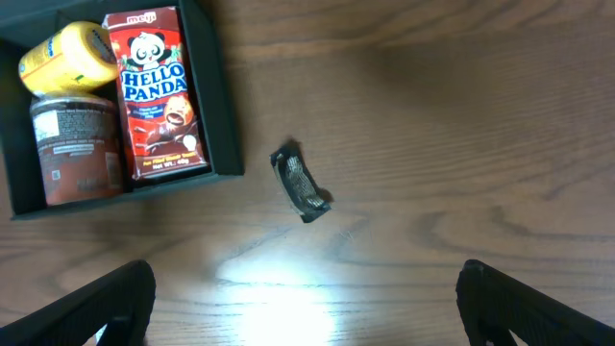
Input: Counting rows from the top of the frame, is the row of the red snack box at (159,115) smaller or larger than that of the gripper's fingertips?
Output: The row number is smaller for the red snack box at (159,115).
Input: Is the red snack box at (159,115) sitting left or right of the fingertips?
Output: Left, judging by the image.
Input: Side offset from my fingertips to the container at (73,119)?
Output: It's 22.0 centimetres to the left.
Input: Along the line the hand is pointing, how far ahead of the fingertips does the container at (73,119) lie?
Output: Estimated 21.3 centimetres.
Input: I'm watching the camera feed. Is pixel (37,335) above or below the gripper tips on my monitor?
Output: Pixel (37,335) appears below the gripper tips in the photo.
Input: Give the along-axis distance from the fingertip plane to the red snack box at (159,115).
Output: Approximately 18.2 centimetres.
